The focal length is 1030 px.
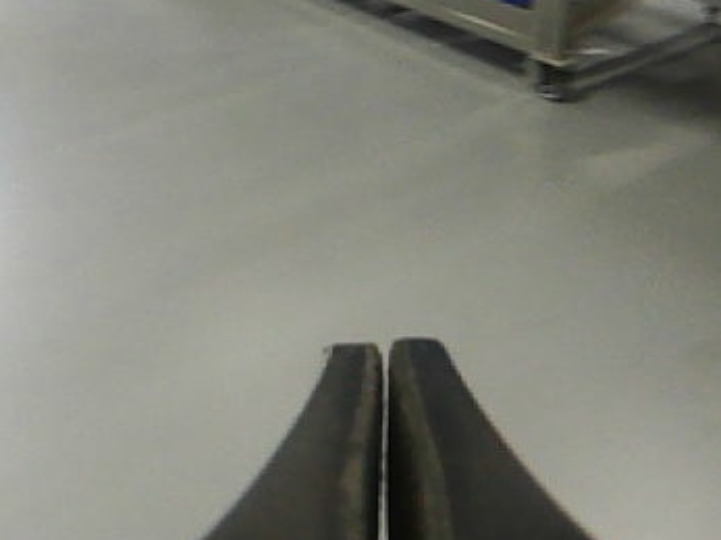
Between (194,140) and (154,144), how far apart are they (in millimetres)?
87

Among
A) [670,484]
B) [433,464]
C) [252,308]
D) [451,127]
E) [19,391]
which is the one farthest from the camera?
[451,127]

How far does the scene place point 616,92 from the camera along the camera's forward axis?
2426mm

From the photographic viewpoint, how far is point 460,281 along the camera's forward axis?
5.846ft

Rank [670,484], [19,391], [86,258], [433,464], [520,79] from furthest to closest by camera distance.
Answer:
[520,79] → [86,258] → [19,391] → [670,484] → [433,464]

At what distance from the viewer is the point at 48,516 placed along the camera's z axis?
137.8 centimetres

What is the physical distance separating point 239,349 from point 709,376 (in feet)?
2.35

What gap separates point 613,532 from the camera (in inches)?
52.04

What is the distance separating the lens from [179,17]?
9.687ft

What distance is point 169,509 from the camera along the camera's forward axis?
1374mm

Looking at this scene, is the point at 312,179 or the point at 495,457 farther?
the point at 312,179

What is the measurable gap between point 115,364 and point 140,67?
122.0 cm

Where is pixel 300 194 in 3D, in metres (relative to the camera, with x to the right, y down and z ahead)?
(-0.121, -0.151, 2.053)

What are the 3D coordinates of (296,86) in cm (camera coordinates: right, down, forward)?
(-16.0, -45.4, 251.5)

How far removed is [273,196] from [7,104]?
0.82 meters

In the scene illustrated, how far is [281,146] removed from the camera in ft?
7.34

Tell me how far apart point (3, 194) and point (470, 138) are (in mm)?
985

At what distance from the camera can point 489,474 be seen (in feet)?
0.29

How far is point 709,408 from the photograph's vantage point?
1504mm

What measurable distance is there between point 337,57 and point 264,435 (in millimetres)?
1421

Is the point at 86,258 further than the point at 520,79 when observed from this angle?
No

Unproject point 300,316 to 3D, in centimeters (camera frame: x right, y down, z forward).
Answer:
(-9.9, 7.6, 171.3)
